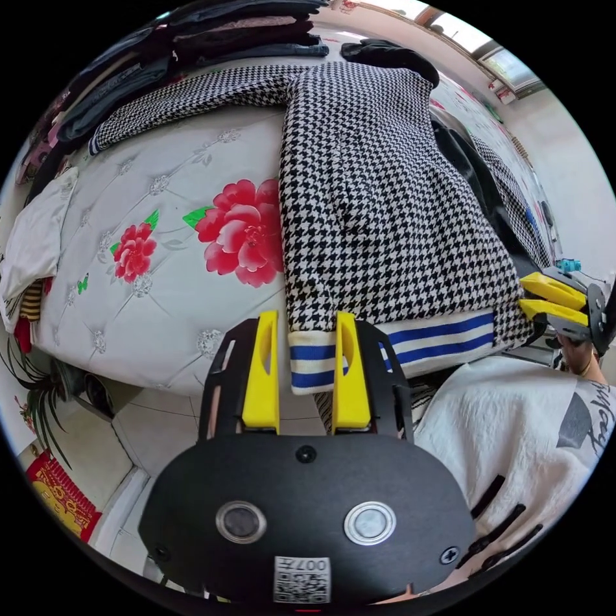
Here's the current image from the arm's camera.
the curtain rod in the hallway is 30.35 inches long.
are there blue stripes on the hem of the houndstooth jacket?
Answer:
yes, the hem has blue stripes on it.
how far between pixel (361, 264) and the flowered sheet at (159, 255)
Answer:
25.7 centimeters or so.
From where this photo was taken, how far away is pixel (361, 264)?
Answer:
19.5 centimeters from the camera.
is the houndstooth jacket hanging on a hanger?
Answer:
no, it's lying on the bed.
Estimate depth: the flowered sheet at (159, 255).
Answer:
Somewhere near 18.9 centimeters.
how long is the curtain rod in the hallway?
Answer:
the curtain rod in the hallway is 30.35 inches long.
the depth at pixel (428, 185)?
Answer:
The depth is 20.3 centimeters.
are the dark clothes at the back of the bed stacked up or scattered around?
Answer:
they're folded and stacked in a pile.
